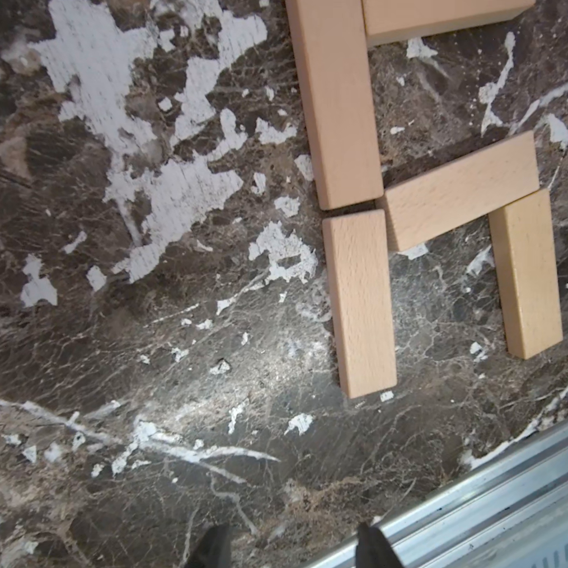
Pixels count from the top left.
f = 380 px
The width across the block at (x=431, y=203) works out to 3.0 centimeters.
